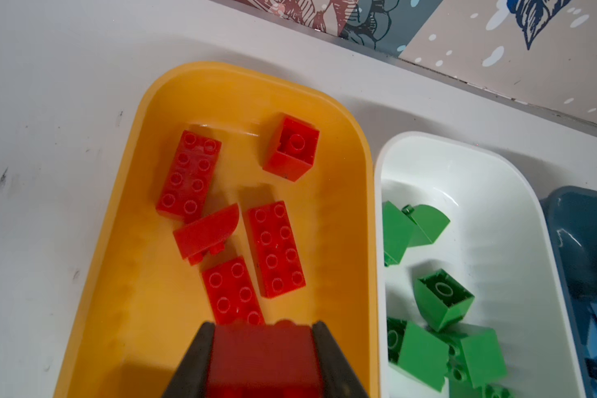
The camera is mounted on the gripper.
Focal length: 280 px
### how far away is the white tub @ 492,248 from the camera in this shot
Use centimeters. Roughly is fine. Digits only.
26

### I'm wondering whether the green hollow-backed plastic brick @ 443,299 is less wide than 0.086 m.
yes

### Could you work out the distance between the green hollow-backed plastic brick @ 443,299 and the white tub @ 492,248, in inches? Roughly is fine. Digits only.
3

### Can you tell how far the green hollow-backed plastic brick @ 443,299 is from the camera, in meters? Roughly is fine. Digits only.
0.23

